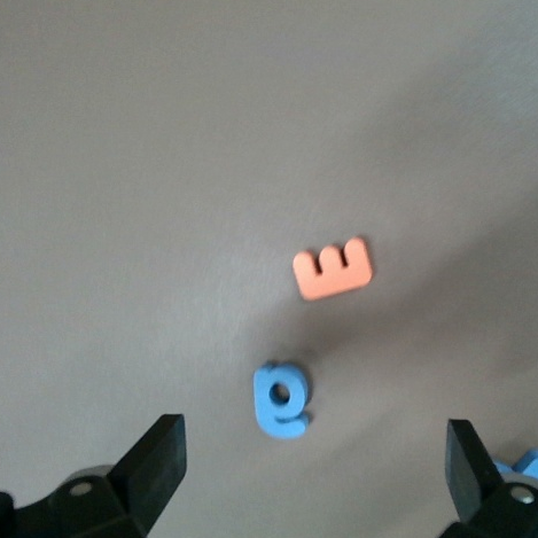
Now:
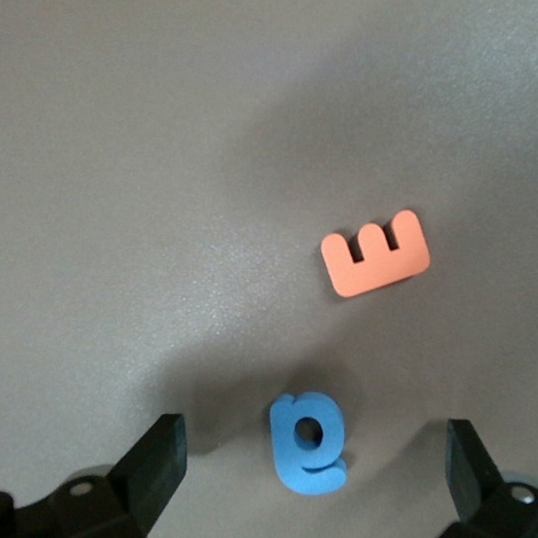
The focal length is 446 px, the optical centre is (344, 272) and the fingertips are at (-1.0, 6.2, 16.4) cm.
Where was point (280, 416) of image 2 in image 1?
[260, 380]
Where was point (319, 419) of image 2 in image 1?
[287, 384]
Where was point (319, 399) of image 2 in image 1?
[290, 370]
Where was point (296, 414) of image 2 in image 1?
[272, 380]
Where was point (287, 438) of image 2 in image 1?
[265, 397]
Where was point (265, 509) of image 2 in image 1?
[248, 447]
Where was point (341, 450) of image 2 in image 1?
[302, 407]
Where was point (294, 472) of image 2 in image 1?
[269, 421]
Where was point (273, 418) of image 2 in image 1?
[256, 381]
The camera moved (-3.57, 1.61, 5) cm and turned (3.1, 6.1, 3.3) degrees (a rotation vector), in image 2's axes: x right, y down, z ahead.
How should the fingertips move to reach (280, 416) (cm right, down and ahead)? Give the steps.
Match in image 1: (260, 380)
Lens distortion: small
Corrected for the turn = (260, 380) rotated by (-3.1, -6.1, -3.3) degrees = (215, 415)
Shift in x = 215 - 280 = -65 px
Pixels from centre = 215 - 344 = -129 px
Depth = (focal length * move right - pixels from centre * move ahead) / shift = (446 * (-3.57) - (-129) * 5) / (-65) = (-1592.22 - (-645)) / (-65) = -947.22 / (-65) = 14.6 cm
Right of the camera = (x - centre x) * depth / focal length = (280 - 344) * 14.6 / 446 = -2.1 cm
Down from the camera = (y - centre y) * depth / focal length = (416 - 272) * 14.6 / 446 = 4.7 cm
From the fingertips = (right, down, depth) - fingertips = (-2.1, 4.7, 14.6) - (-1.0, 6.2, 16.4) = (-1.1, -1.5, -1.8) cm
Between the fingers? maybe
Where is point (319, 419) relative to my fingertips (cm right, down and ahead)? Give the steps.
Match in image 1: (287, 384)
Lens distortion: small
Corrected for the turn = (287, 384) rotated by (-3.1, -6.1, -3.3) degrees = (244, 417)
Shift in x = 244 - 319 = -75 px
Pixels from centre = 244 - 344 = -100 px
Depth = (focal length * move right - pixels from centre * move ahead) / shift = (446 * (-3.57) - (-100) * 5) / (-75) = (-1592.22 - (-500)) / (-75) = -1092.22 / (-75) = 14.6 cm
Right of the camera = (x - centre x) * depth / focal length = (319 - 344) * 14.6 / 446 = -0.8 cm
Down from the camera = (y - centre y) * depth / focal length = (419 - 272) * 14.6 / 446 = 4.8 cm
From the fingertips = (right, down, depth) - fingertips = (-0.8, 4.8, 14.6) - (-1.0, 6.2, 16.4) = (0.2, -1.4, -1.8) cm
Between the fingers? maybe
